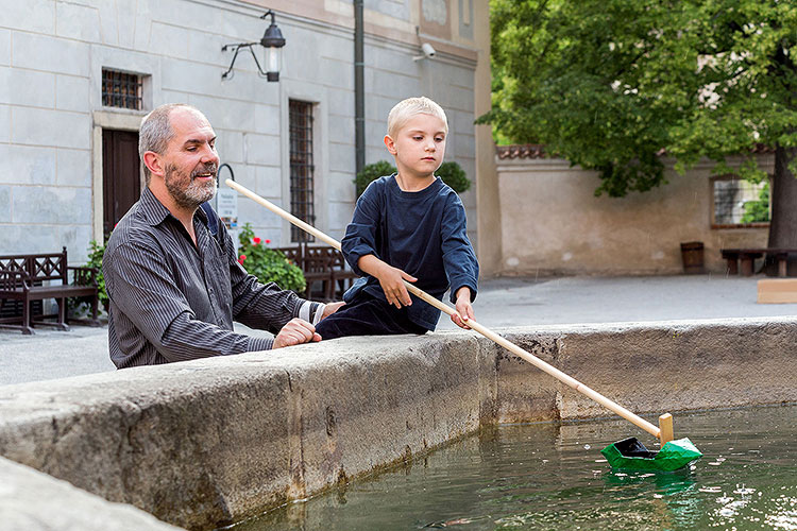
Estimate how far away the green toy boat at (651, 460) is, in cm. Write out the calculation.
Edges: (601, 453), (702, 455)
Physical span ≈ 33.4 cm
Span in pixels = √((702 − 601)² + (455 − 453)²) = 101 px
Focal length ≈ 1070 px
Distance = focal length × physical span / span in pixels = 1070 × 33.4 / 101 = 353.8 cm
